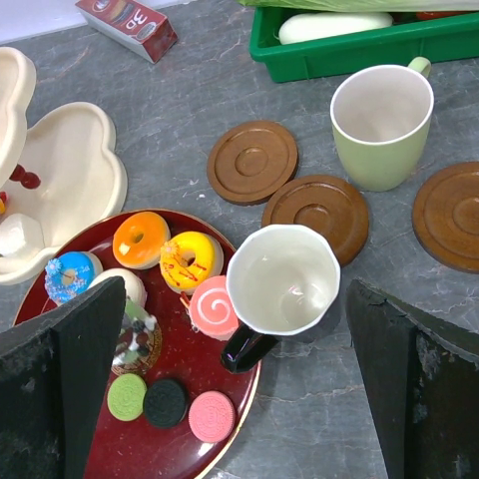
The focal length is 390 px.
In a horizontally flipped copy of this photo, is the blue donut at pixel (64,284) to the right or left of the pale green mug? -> right
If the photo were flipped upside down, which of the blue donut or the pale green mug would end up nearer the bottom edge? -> the pale green mug
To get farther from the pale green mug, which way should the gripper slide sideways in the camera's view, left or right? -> left
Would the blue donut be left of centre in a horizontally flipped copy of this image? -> no
